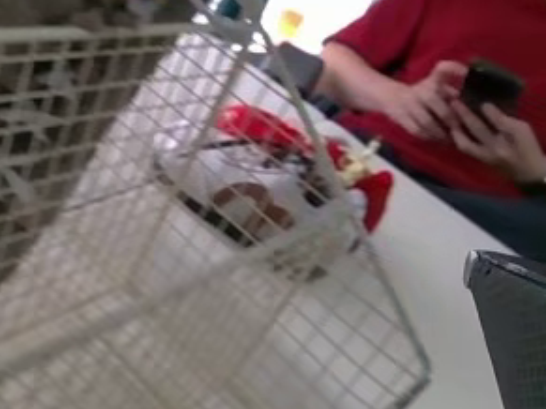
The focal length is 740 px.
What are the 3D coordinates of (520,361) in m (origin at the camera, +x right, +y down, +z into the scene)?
(0.029, 0.019, 0.094)

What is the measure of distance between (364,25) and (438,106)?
1.114 ft

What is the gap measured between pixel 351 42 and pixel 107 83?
1152mm

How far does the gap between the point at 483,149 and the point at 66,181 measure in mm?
874

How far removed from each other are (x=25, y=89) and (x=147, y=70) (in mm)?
46

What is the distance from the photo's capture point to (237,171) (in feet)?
1.67

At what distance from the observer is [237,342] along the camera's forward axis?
0.38m

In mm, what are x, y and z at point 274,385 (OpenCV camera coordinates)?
(0, 102, 420)

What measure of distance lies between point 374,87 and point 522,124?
0.25 meters

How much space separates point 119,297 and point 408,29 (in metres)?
1.03

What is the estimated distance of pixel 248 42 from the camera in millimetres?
250

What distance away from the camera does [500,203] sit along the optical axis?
33.84 inches

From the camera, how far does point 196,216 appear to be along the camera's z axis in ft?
1.66

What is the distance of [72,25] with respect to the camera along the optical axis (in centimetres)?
23.4

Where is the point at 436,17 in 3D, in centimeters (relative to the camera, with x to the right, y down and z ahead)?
(27.0, -31.5, 130.8)

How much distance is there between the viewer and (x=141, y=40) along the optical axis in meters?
0.25

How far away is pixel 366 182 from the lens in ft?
1.85

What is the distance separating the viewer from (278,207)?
1.620 feet
